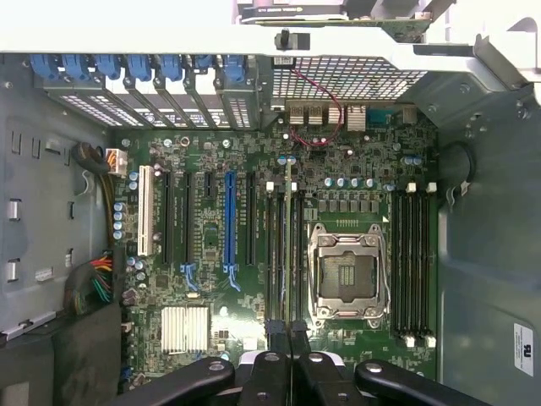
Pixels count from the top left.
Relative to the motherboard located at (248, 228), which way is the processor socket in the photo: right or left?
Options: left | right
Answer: right
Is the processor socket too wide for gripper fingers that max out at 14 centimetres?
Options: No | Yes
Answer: No
